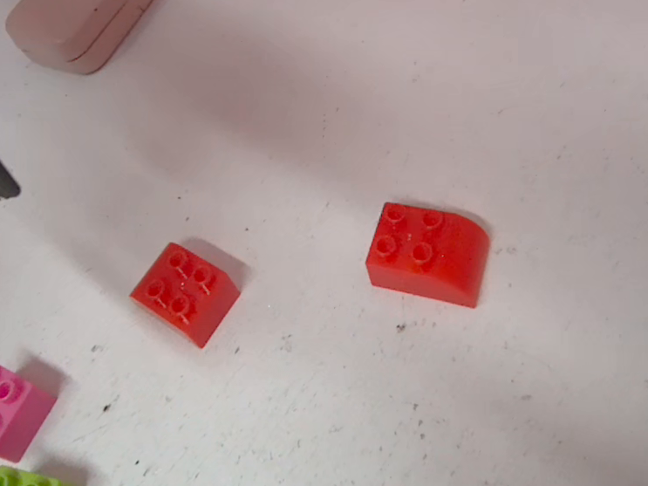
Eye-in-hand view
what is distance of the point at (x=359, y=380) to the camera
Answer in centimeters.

25 centimeters

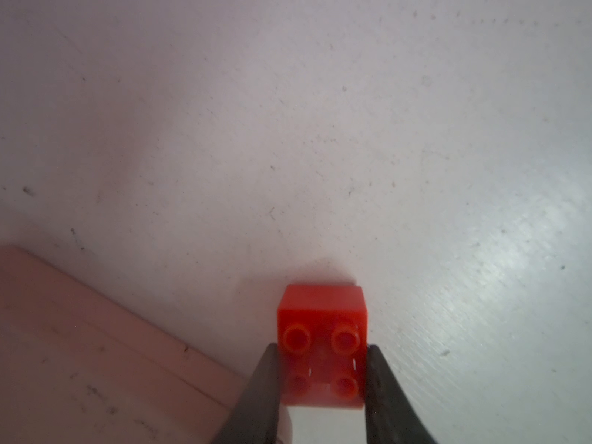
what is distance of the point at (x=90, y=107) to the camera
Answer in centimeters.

11 centimeters

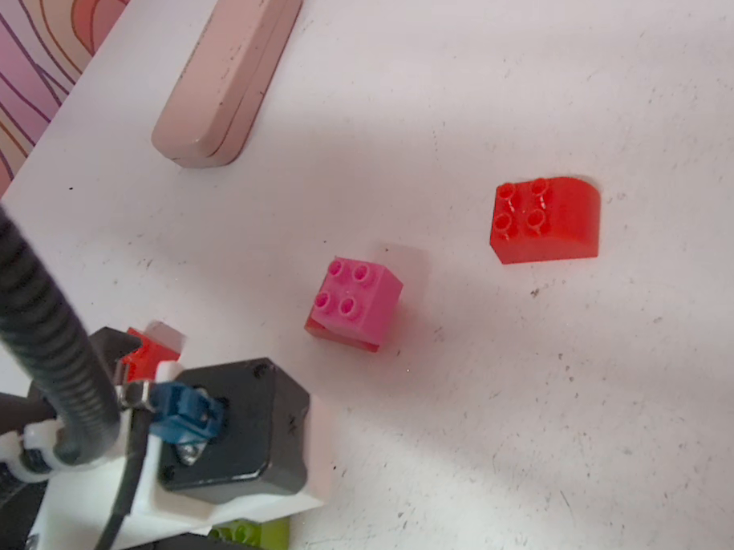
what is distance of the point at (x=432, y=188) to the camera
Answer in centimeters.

32 centimeters

